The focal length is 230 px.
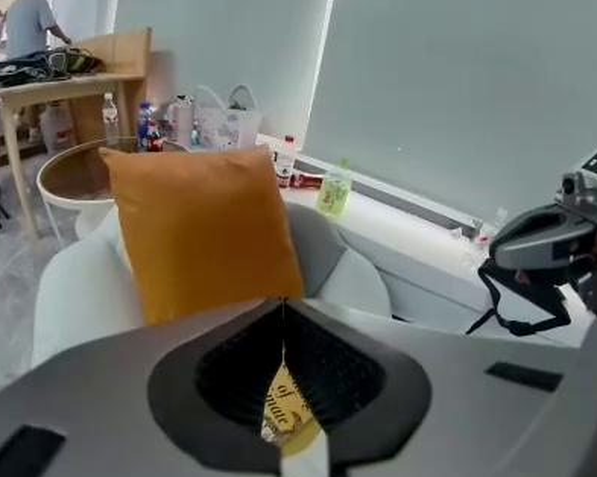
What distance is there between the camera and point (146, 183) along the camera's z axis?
1.082 ft

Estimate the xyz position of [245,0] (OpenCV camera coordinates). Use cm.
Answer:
(-22.0, -102.4, 64.9)

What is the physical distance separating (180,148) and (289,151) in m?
0.54

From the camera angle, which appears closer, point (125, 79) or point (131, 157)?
point (131, 157)

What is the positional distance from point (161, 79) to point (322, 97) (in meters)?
1.05

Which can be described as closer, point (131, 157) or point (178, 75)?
point (131, 157)

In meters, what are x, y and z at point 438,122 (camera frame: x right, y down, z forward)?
(0.481, -0.364, 0.648)

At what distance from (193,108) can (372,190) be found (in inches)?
35.67

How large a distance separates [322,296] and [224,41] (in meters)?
1.17

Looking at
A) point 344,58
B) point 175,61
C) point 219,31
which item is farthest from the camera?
point 175,61

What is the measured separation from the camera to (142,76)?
0.84 metres

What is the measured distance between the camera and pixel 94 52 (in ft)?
2.92

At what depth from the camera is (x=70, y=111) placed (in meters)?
1.22

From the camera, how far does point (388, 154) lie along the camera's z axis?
77.2cm

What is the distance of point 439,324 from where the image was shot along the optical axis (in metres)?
0.81

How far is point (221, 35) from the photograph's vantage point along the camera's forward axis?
2.564 ft

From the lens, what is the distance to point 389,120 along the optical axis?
0.71 m

